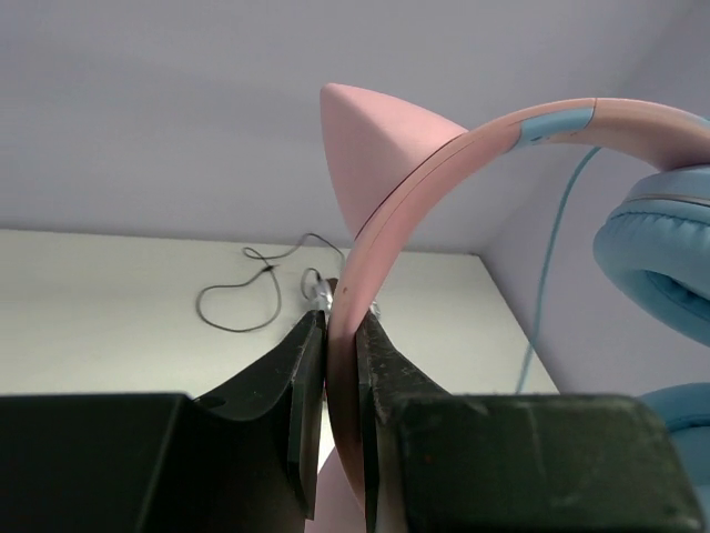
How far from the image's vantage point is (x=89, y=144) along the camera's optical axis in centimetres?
56.2

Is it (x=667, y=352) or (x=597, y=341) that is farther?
(x=597, y=341)

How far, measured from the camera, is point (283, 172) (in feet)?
2.278

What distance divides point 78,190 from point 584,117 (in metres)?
0.667

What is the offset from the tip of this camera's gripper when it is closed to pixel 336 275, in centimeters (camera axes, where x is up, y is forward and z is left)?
(1.0, 66.7, 3.5)

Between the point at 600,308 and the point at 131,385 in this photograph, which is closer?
the point at 131,385

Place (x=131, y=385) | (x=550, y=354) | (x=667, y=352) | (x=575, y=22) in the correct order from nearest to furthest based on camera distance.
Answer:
(x=131, y=385) → (x=575, y=22) → (x=667, y=352) → (x=550, y=354)

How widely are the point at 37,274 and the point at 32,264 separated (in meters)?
0.020

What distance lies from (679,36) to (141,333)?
0.937m

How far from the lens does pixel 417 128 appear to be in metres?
0.128

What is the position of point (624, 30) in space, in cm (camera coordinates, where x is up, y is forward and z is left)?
(38.3, 68.0, -42.1)

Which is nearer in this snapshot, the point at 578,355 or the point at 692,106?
the point at 692,106

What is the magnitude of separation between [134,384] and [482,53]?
66.3 centimetres

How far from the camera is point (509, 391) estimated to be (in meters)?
0.795

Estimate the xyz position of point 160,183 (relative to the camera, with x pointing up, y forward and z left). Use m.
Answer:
(0.131, 0.638, 0.293)

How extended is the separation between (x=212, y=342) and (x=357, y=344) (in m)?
0.563

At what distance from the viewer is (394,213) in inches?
4.70

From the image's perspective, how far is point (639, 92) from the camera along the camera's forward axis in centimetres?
73.9

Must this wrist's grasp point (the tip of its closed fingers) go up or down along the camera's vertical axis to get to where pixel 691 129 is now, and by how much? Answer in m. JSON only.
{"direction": "up", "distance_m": 0.060}

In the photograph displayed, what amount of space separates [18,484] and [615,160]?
916mm

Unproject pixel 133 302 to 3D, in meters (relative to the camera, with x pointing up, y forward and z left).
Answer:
(-0.043, 0.617, 0.321)

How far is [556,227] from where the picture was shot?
86.6cm

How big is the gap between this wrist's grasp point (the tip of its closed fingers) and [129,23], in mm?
498

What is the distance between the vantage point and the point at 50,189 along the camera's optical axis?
59.1 cm

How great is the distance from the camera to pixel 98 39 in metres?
0.474

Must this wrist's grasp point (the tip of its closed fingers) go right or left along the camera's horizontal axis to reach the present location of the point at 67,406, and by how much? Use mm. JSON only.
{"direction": "left", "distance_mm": 17}

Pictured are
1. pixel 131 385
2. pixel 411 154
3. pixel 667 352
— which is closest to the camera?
pixel 411 154
